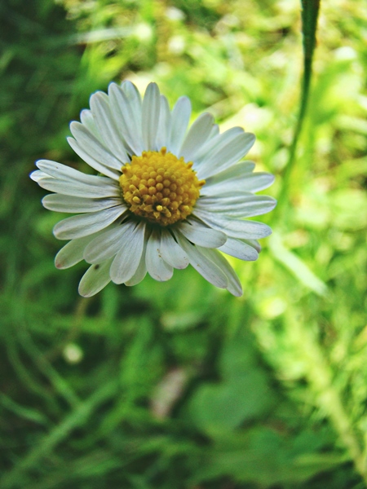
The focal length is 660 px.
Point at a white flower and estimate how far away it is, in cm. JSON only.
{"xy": [153, 194], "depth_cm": 6.3}
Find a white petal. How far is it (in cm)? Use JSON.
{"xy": [72, 174], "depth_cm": 6.1}
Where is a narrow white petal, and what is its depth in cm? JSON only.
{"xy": [75, 182], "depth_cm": 6.1}
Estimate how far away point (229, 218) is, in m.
0.07
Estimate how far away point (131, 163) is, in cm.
6.5
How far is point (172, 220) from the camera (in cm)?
6.3
